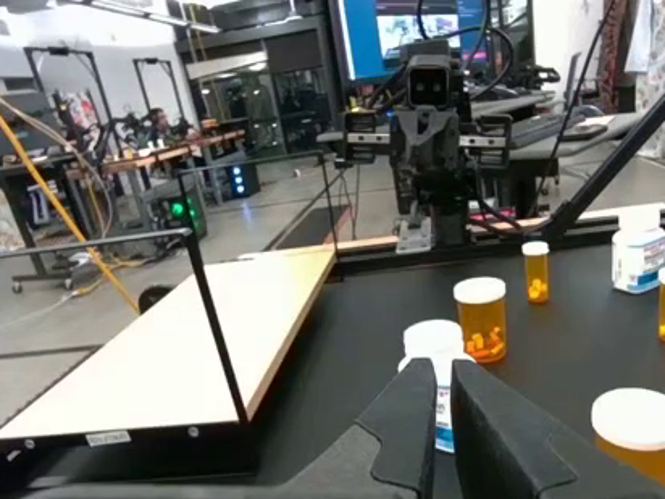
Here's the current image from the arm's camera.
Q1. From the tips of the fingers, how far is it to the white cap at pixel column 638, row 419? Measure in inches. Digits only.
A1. 7.7

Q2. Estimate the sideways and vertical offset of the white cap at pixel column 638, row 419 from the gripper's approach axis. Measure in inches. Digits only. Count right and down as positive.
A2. [4.5, 3.6]

